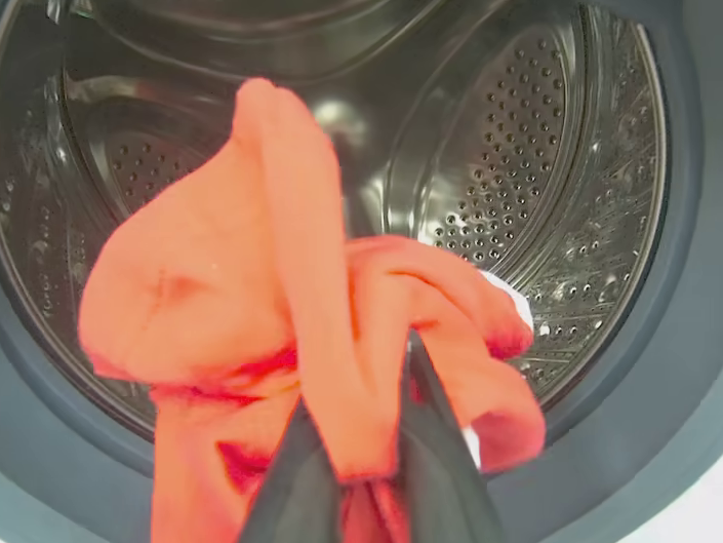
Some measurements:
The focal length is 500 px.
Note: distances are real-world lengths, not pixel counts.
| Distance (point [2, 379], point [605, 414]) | 25 cm. |
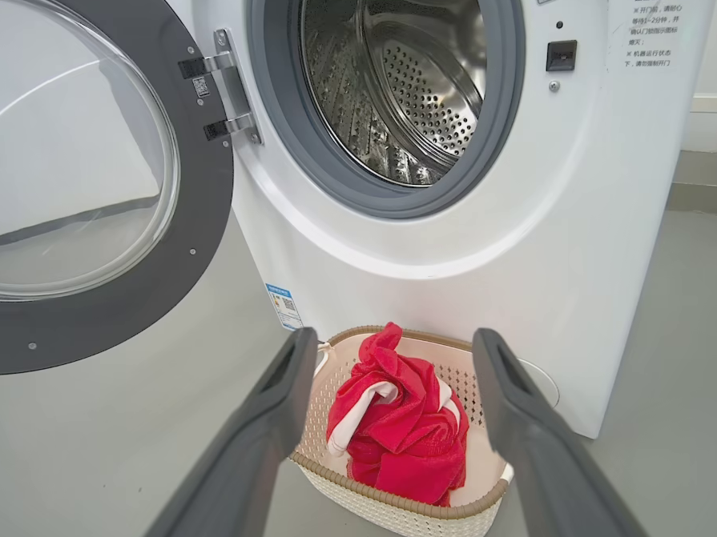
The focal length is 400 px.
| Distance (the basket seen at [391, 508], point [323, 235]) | 36 cm. |
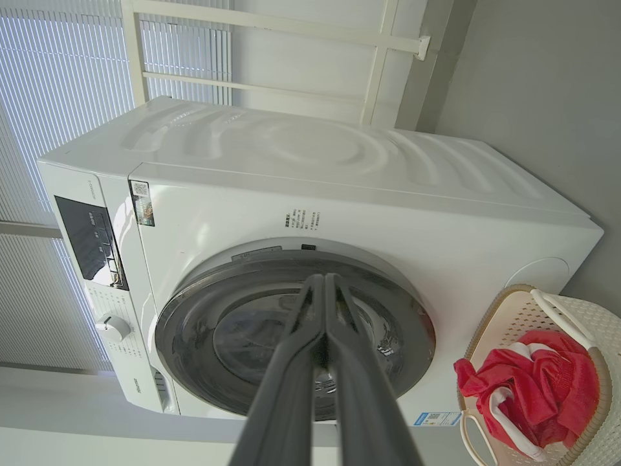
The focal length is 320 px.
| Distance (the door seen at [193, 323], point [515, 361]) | 48 cm. |
